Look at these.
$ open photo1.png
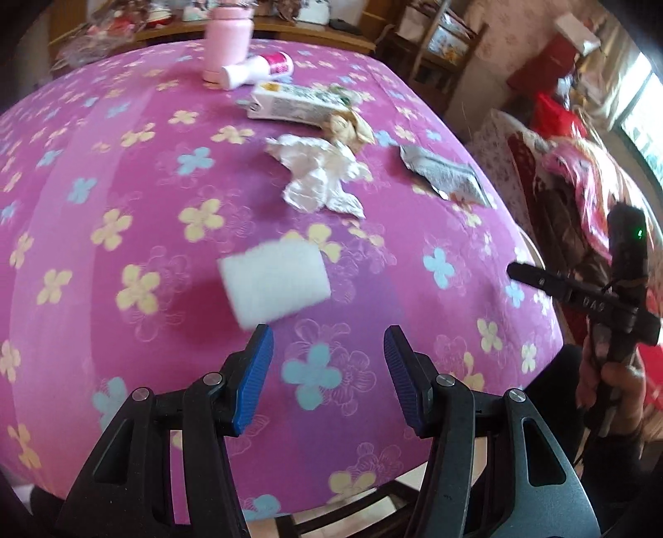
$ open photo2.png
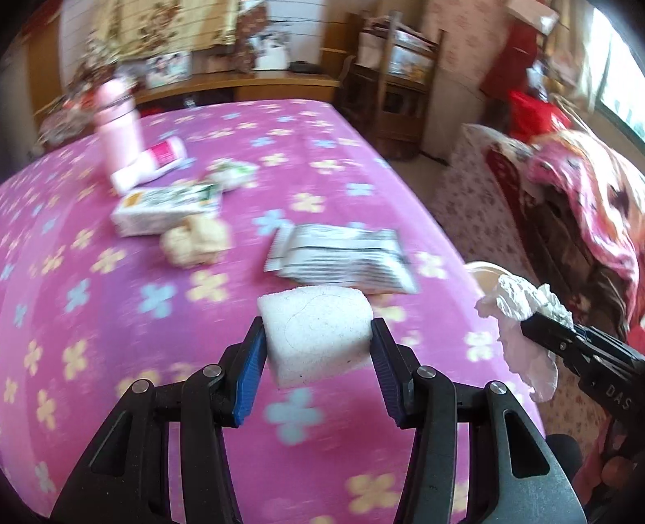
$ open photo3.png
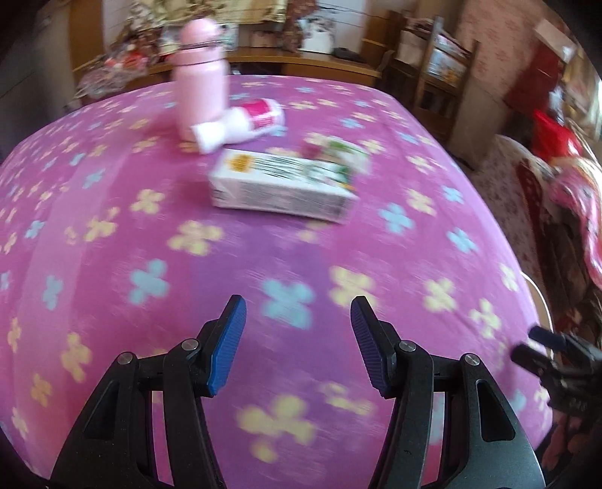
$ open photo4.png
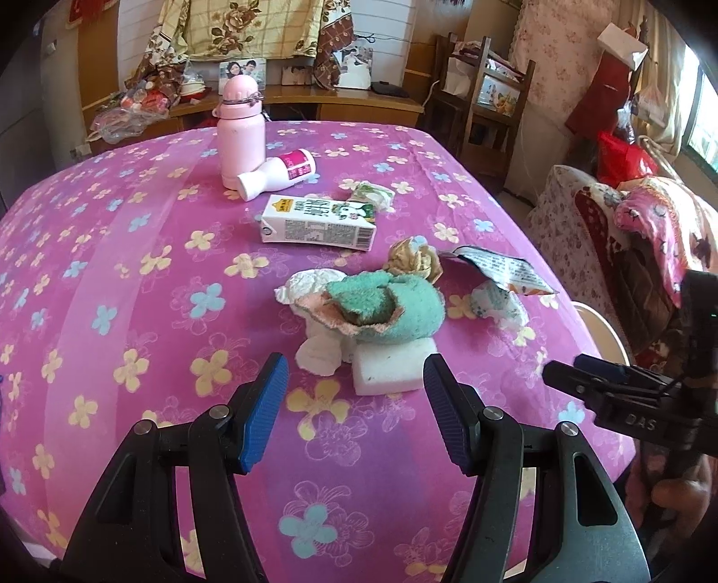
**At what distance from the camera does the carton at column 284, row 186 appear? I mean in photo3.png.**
Close to 18.0 centimetres.

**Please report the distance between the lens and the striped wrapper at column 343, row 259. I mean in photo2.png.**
Depth: 21.7 centimetres.

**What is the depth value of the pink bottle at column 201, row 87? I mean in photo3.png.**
Close to 20.5 centimetres.

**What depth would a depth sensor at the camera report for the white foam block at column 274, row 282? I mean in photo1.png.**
Somewhere near 14.0 centimetres.

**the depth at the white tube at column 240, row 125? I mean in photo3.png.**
Roughly 24.2 centimetres.

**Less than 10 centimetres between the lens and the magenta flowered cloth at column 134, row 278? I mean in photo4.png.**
No

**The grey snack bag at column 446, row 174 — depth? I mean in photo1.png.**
That's 27.0 centimetres.

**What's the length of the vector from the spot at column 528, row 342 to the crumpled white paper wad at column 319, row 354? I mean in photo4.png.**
Close to 21.9 centimetres.

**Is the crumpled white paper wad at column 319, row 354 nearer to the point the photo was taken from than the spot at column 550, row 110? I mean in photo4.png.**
Yes

